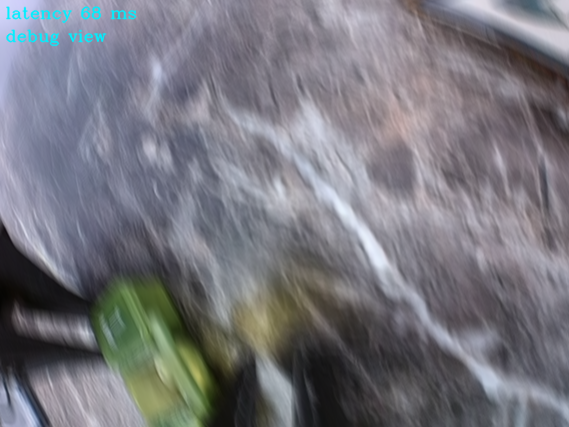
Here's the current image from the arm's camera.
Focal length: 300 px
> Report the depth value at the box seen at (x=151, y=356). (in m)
0.101m from the camera.
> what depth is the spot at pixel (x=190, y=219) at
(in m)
It's roughly 0.122m from the lens.
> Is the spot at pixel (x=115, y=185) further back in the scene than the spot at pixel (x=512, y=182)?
yes
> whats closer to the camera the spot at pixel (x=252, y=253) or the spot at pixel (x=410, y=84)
That's the spot at pixel (x=410, y=84).
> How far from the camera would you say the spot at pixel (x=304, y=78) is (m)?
Its depth is about 0.102m.
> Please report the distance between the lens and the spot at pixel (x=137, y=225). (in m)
Maybe 0.139m.
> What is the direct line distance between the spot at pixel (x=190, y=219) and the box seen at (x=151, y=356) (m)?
Around 0.057m.
